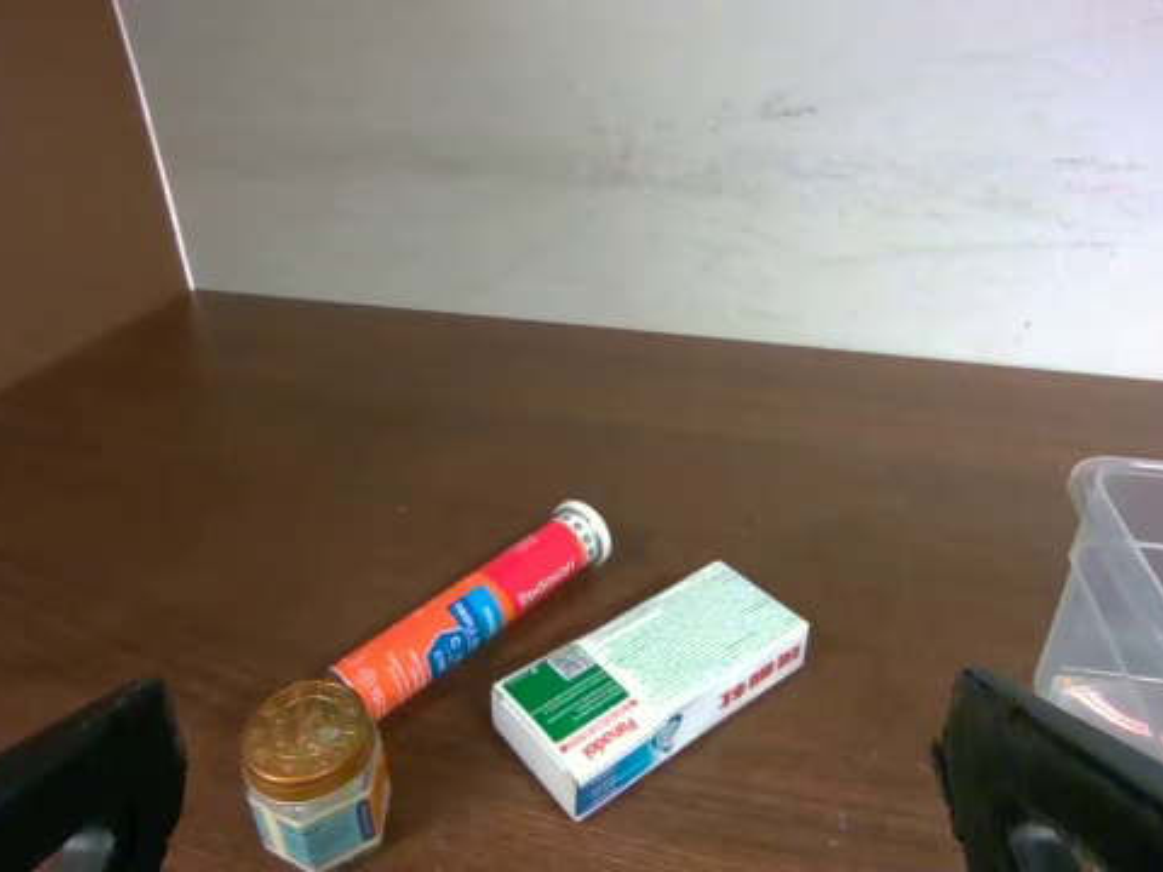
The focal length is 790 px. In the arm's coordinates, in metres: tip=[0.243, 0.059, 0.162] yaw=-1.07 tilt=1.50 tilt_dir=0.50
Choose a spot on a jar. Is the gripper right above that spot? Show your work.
Jar: at (316, 773)
Spot straight below the gripper: below the image
Error right in the image ≈ -0.073 m
Error up in the image ≈ 0.083 m
Image right, in the arm's axes = (cos(yaw), sin(yaw)) = (cos(-1.07), sin(-1.07)) = (0.480, -0.877)
Image up, in the arm's axes = (-sin(yaw), cos(yaw)) = (0.877, 0.480)
Move = error right × image right + error up × image up = -0.073 × (0.480, -0.877) + 0.083 × (0.877, 0.480) = (0.038, 0.104) m
Target = tip + move = (0.243, 0.059) + (0.038, 0.104) = (0.281, 0.163) m
Length of the move = √(0.038² + 0.104²) = 0.111 m
Lined up (within 0.02 m)? 0.111 ≥ 0.02, so no
